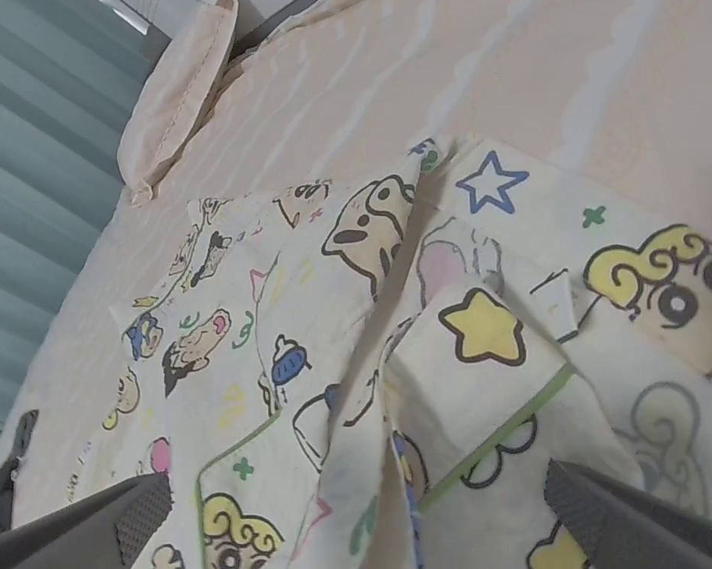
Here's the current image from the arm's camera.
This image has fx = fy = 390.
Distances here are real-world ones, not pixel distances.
Query: Can you estimate how far the spot at (308, 249) is from the spot at (300, 251)?
Result: My estimate is 0.006 m.
Query: What's the distance to the spot at (300, 251) from the camera position?
Result: Roughly 0.162 m.
Query: Pick the farther one: the spot at (631, 407) or the spot at (281, 239).
Result: The spot at (281, 239), I'd say.
Query: Say the depth of the spot at (589, 245).
Result: Roughly 0.098 m.
